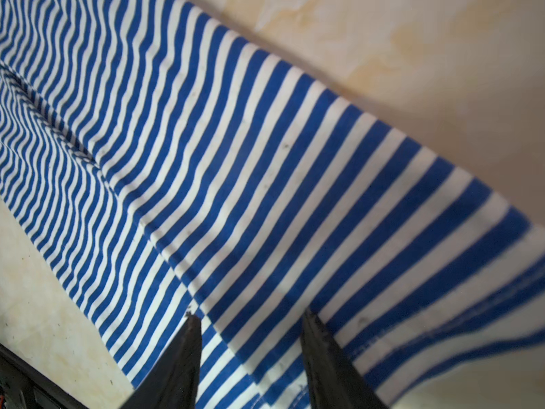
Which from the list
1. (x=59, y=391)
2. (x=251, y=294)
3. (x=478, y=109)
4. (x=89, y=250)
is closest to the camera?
(x=478, y=109)

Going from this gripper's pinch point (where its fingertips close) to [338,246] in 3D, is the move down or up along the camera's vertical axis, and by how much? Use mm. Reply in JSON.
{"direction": "up", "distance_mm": 33}

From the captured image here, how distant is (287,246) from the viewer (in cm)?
9.2

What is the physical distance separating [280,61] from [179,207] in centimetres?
7.5

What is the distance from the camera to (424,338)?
0.08m

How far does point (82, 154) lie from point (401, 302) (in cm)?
18.1

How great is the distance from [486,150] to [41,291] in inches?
12.84

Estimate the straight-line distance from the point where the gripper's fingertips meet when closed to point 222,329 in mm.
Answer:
21

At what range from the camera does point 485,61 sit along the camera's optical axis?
6.6 centimetres

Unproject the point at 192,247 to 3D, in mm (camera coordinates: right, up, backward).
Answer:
(-39, -19, -109)

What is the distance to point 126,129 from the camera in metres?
0.11

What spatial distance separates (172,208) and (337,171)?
0.08 meters

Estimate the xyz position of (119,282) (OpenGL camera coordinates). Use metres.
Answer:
(-0.101, -0.048, -0.143)

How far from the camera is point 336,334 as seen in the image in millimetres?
90

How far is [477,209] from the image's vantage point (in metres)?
0.07

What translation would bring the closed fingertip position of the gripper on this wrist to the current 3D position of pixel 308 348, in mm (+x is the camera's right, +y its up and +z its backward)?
(23, -3, 6)

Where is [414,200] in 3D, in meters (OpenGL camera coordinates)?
(0.043, 0.001, -0.074)

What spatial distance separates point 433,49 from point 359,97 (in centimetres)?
2.2

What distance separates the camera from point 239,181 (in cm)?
9.4

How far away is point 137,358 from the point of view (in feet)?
0.49

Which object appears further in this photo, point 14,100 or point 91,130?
point 14,100

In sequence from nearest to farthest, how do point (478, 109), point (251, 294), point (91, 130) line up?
point (478, 109)
point (251, 294)
point (91, 130)

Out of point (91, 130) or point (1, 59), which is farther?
point (1, 59)

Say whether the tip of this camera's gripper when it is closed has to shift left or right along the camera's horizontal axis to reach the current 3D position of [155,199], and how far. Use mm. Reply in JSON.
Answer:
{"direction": "left", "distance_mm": 51}

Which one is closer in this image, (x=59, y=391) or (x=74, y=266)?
(x=74, y=266)

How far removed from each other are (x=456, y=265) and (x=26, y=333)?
392 mm

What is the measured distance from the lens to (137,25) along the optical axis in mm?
96
